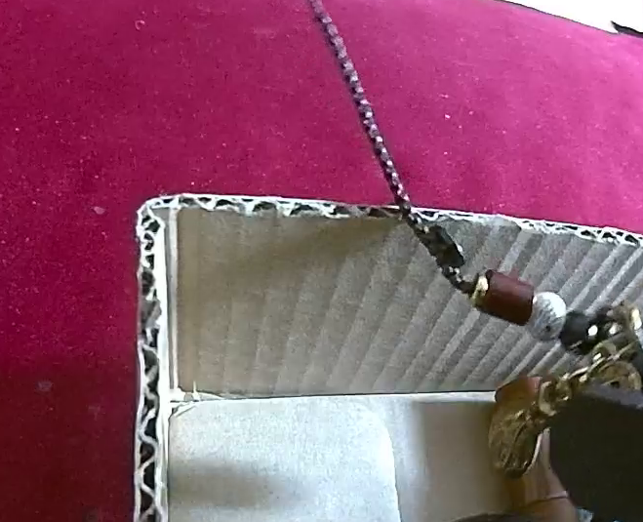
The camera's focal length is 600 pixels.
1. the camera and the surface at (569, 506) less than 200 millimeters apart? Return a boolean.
true
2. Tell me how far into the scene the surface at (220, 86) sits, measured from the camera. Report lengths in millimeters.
About 223 millimeters.
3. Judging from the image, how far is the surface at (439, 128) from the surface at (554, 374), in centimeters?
Best guess: 11 centimeters.
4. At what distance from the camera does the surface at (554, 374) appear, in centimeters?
I'd say 15 centimeters.
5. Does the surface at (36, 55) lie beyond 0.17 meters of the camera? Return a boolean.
true
